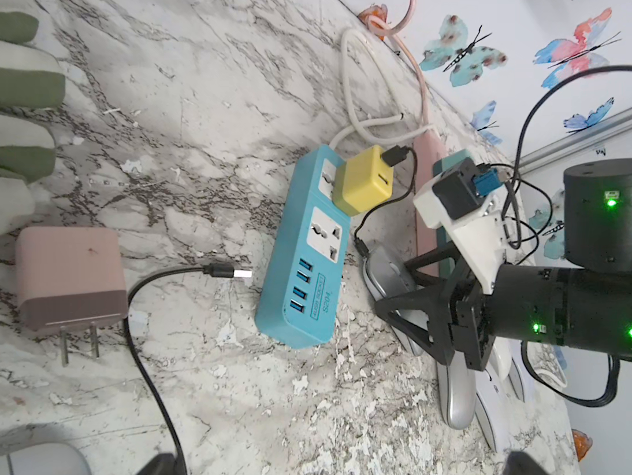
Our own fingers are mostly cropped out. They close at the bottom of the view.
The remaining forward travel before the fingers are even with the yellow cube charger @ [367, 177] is 23.0 centimetres.
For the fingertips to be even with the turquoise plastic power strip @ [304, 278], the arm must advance 18.2 centimetres.
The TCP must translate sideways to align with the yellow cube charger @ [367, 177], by 2.5 centimetres right.
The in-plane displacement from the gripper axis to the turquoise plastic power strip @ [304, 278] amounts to 2.3 centimetres left and 6.0 centimetres down.
